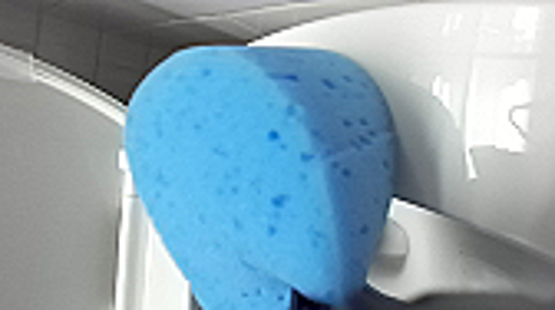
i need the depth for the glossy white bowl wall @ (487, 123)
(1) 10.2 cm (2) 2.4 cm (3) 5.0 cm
1

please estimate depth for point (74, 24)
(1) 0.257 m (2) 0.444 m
2

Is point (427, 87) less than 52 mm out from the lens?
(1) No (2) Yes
1

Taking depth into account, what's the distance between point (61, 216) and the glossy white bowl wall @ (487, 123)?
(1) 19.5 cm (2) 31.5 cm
2

